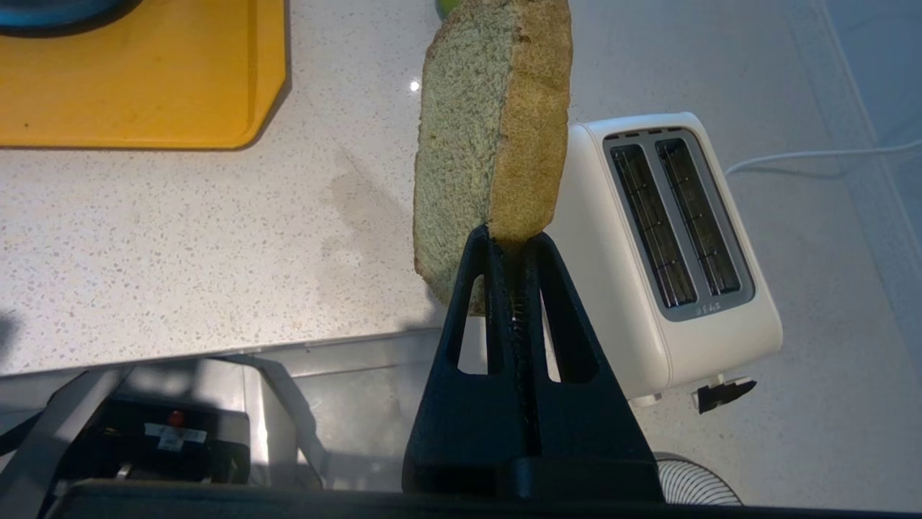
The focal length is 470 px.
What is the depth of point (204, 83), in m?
0.461
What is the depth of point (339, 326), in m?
0.430
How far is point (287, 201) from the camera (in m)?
0.449
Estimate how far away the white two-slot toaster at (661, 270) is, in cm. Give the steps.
Physical span ≈ 20.2 cm
Edge pixels: (602, 121), (705, 378)
Apparent span = √((705 - 602)² + (378 - 121)²) = 277 px
Distance = focal length · physical span / apparent span = 470 · 20.2 / 277 = 34.3 cm
